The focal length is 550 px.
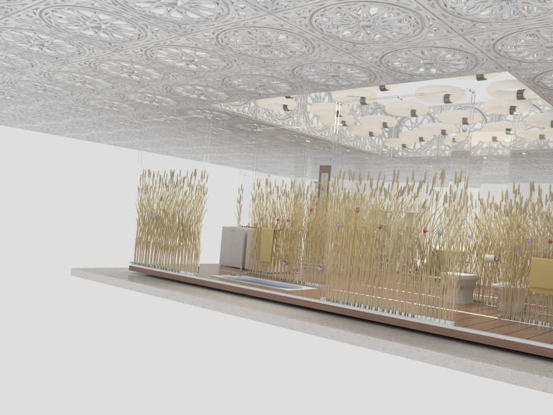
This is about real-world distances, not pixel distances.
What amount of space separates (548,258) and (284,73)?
3.87 metres

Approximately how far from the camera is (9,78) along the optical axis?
837cm

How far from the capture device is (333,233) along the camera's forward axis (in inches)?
280

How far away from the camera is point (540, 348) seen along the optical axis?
17.8 feet

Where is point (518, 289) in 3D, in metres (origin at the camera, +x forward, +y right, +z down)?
(6.77, 2.97, 1.01)

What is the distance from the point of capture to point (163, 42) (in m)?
5.99

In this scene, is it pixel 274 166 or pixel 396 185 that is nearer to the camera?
pixel 396 185

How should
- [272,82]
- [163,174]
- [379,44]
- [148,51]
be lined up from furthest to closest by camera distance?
[163,174]
[272,82]
[148,51]
[379,44]

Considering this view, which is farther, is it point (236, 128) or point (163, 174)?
point (236, 128)

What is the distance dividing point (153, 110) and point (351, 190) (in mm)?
4637

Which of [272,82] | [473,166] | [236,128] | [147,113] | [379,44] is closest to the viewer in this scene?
[379,44]

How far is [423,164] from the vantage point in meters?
6.37

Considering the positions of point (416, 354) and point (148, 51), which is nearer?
point (416, 354)

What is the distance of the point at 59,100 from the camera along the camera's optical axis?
979 centimetres

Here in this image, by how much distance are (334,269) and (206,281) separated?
2.46 metres

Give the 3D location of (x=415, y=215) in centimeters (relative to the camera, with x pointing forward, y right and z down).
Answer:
(639, 160, 9)

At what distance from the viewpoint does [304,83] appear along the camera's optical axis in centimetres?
719

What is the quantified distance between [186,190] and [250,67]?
3056mm

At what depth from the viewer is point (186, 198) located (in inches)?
358

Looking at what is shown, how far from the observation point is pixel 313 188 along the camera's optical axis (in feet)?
29.4

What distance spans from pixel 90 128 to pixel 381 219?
28.3 feet

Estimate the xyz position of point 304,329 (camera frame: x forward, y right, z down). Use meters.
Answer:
(6.47, 0.33, 1.44)

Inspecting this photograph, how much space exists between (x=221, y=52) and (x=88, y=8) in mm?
1510
